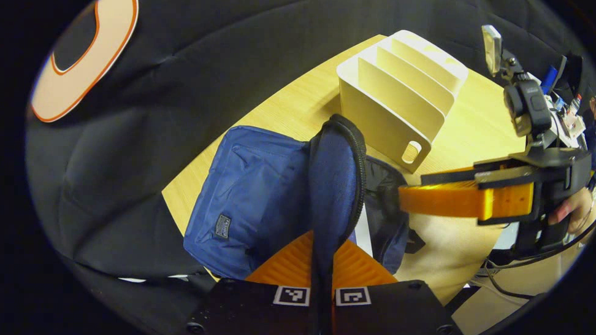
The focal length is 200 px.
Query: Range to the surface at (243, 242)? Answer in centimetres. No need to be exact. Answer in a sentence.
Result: The z-distance from the camera to the surface at (243, 242) is 31 centimetres.
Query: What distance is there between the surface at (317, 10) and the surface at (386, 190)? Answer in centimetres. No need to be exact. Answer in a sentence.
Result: From the surface at (317, 10) to the surface at (386, 190) it is 49 centimetres.
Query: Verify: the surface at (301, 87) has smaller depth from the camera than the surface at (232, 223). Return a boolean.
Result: false
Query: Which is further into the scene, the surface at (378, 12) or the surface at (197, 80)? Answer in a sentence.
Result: In this photo, of the surface at (378, 12) and the surface at (197, 80), the more distant one is the surface at (378, 12).
